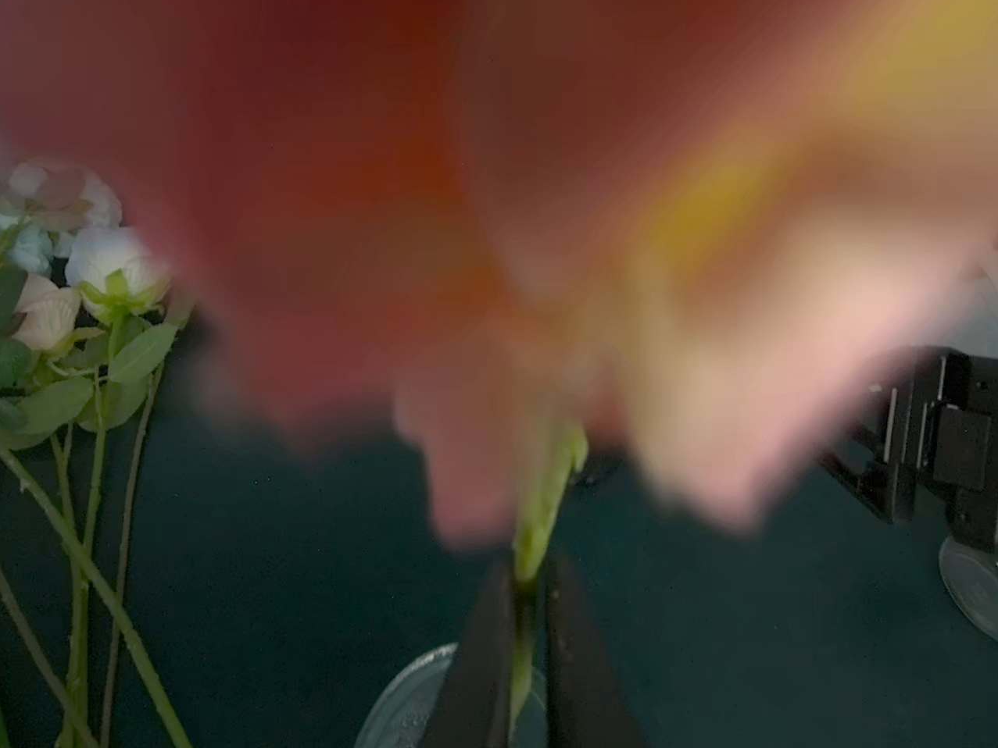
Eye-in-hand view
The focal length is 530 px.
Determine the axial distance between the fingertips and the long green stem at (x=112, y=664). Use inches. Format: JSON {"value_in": 4.2}
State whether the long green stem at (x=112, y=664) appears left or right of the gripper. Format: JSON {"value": "left"}
